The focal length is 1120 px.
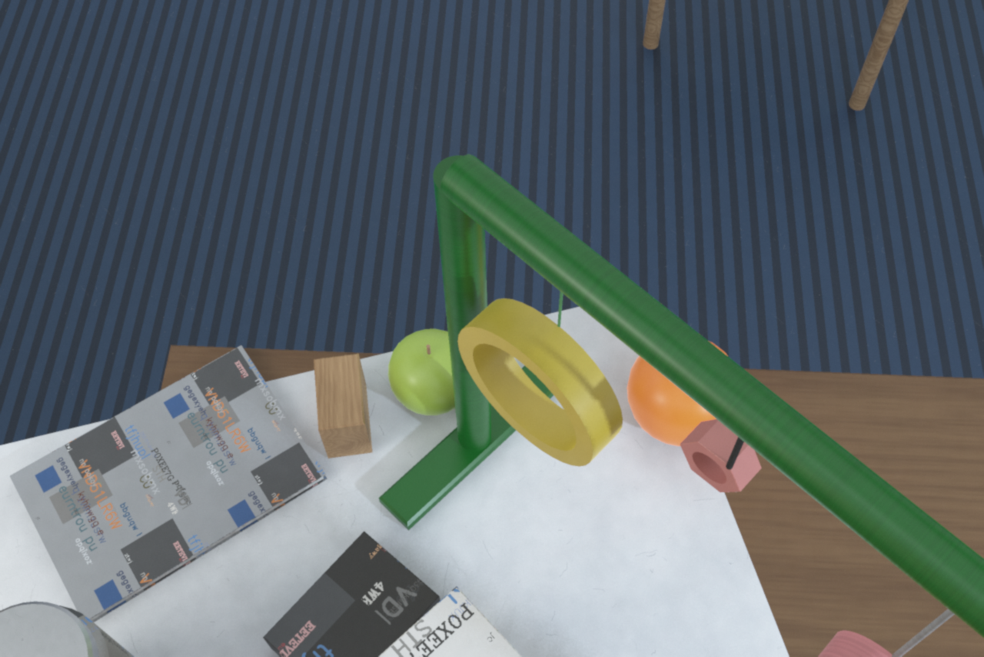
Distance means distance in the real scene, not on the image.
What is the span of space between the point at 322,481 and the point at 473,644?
0.731 feet

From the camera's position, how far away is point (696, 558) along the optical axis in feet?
2.536

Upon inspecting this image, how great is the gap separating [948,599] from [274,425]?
0.509m

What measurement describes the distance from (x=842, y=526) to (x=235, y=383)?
1.472ft

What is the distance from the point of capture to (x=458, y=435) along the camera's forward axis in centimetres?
79.5

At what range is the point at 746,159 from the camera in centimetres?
191.0

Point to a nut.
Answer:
[715, 455]

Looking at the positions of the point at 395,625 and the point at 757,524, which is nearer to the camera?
the point at 395,625

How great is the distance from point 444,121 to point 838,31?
74.4cm

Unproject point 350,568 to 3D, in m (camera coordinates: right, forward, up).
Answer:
(-0.093, 0.743, -0.159)

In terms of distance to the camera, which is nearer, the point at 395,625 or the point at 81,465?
the point at 395,625

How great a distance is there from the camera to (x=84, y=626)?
0.605 metres

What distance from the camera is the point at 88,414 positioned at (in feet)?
5.538

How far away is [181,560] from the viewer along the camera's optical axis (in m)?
0.767

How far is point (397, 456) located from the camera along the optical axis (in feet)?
2.668

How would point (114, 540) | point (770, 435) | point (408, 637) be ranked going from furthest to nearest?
point (114, 540) > point (408, 637) > point (770, 435)

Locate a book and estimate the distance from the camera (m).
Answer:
(165, 482), 0.796 m

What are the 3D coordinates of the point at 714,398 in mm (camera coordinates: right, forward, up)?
(94, 474, -30)

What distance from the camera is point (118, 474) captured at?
2.623 feet
